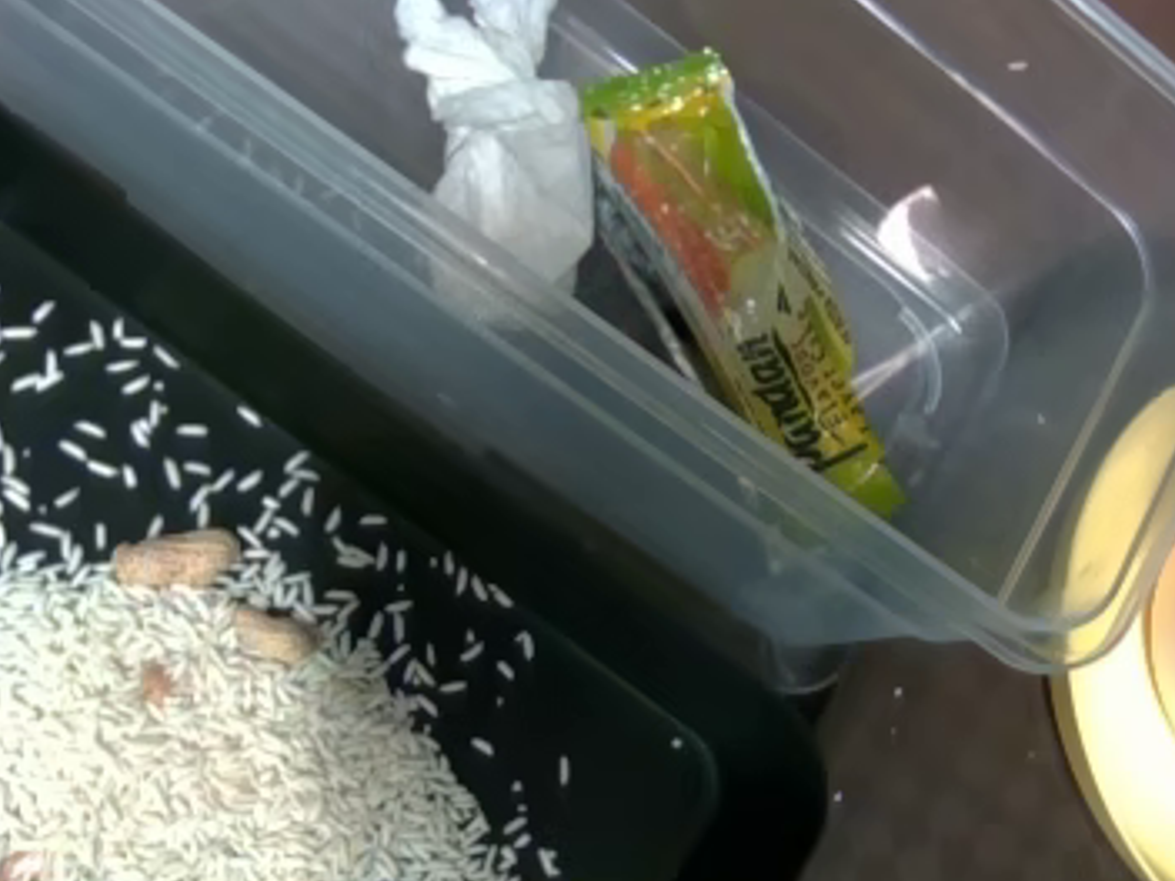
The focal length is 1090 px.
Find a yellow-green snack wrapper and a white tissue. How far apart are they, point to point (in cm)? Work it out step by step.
Yellow-green snack wrapper: pixel (722, 251), depth ≈ 27.9 cm
White tissue: pixel (515, 185), depth ≈ 25.5 cm
Difference in the image plane ≈ 5.3 cm
Depth difference = 27.9 - 25.5 = 2.4 cm
Distance = √(difference in the image plane² + depth difference²) = √(5.3² + 2.4²) = 5.8 cm
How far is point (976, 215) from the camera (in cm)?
28.4
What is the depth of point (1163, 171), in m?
0.238
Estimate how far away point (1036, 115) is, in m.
0.246
